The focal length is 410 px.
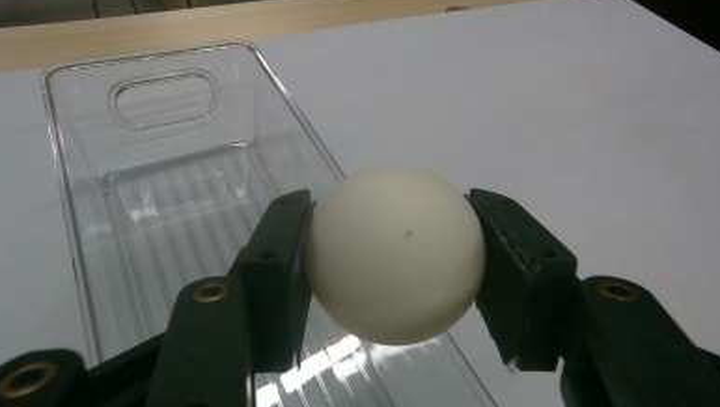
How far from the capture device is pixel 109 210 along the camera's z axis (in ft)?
0.732

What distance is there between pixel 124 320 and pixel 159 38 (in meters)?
0.277

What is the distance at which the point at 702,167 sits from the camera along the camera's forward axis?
0.344 meters

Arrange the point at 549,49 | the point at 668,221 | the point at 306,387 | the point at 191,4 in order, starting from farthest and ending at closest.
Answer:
the point at 191,4, the point at 549,49, the point at 668,221, the point at 306,387

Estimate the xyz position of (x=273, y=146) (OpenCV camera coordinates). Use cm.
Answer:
(-5.9, -3.9, 27.4)

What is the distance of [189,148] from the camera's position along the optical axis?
25.7 centimetres

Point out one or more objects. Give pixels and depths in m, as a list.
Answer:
- bin (170, 206): 0.232 m
- white ball (394, 252): 0.069 m

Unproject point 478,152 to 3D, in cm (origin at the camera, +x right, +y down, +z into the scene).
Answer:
(8.9, -3.9, 30.7)

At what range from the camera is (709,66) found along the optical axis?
1.514 ft

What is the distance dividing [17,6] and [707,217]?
162.0 centimetres

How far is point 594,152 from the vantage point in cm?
33.1

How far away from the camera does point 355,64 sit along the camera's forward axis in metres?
0.350

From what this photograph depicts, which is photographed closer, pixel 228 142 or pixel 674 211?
pixel 228 142

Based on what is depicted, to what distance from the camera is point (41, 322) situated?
0.184 metres

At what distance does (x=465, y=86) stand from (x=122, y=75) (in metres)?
0.267

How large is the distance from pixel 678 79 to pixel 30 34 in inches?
24.71

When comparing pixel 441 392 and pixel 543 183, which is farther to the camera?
pixel 543 183

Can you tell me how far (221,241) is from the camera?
0.224m
